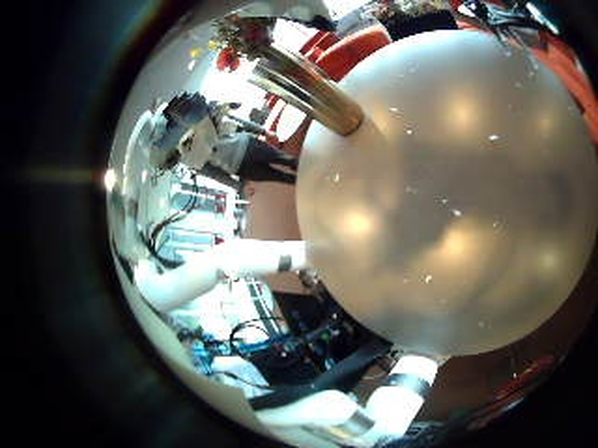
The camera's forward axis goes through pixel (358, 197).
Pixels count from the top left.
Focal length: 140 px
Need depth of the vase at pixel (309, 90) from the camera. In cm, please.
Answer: Approximately 23 cm
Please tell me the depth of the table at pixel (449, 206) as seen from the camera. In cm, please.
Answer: Approximately 21 cm
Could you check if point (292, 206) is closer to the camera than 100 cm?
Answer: No
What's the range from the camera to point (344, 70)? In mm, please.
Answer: Approximately 1321 mm
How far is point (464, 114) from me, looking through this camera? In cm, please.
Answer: Approximately 20 cm
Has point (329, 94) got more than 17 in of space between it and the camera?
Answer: No
